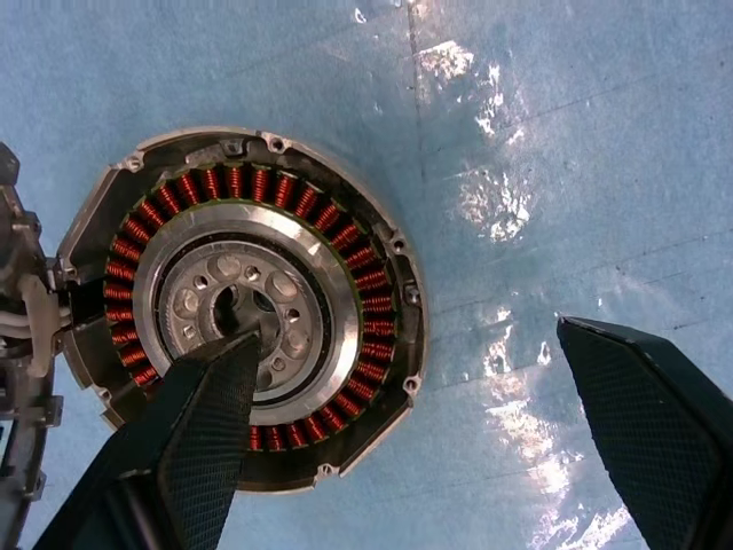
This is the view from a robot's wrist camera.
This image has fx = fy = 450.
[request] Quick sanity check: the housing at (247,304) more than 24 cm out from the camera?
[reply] no
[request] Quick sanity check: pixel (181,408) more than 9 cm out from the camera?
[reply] no
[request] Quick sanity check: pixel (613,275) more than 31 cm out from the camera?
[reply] no
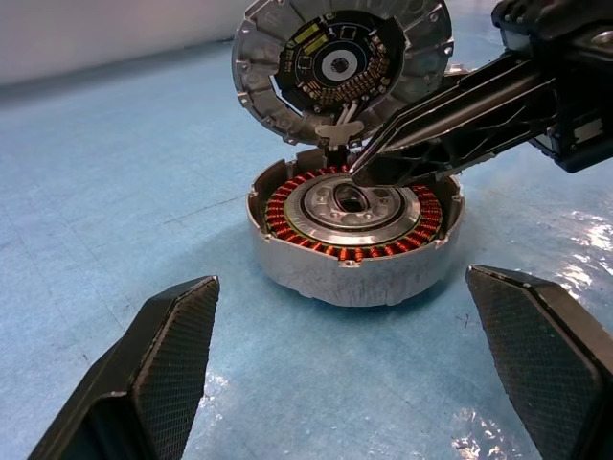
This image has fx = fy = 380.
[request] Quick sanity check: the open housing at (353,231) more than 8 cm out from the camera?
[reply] yes
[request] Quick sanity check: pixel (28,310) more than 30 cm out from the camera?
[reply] no
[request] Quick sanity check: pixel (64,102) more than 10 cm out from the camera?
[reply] yes
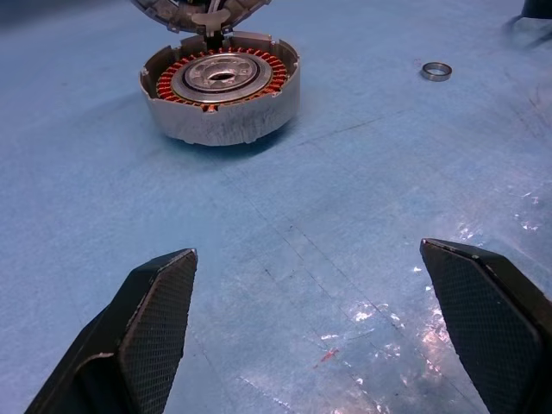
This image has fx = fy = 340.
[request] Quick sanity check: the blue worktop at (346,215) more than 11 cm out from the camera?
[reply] yes
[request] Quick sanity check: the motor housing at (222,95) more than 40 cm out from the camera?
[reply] no
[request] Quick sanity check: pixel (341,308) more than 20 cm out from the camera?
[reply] no
